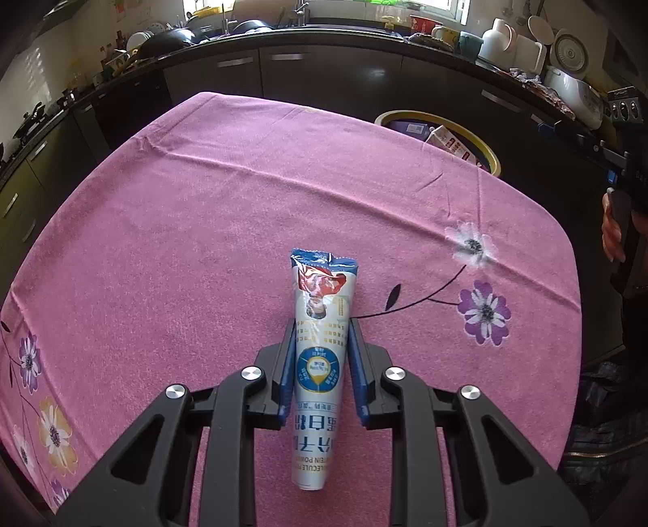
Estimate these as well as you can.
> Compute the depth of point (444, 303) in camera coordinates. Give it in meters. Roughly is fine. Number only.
0.15
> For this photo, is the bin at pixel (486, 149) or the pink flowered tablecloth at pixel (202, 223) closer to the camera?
pink flowered tablecloth
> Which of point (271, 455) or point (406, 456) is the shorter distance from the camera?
point (406, 456)
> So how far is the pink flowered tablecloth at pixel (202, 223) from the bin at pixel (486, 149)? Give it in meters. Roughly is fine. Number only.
0.47
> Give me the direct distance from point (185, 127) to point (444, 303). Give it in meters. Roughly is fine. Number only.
0.35
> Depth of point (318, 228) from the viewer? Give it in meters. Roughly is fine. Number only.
0.18
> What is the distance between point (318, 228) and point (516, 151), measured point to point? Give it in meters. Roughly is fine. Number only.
0.82
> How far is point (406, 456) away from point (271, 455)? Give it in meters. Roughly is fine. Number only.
0.09
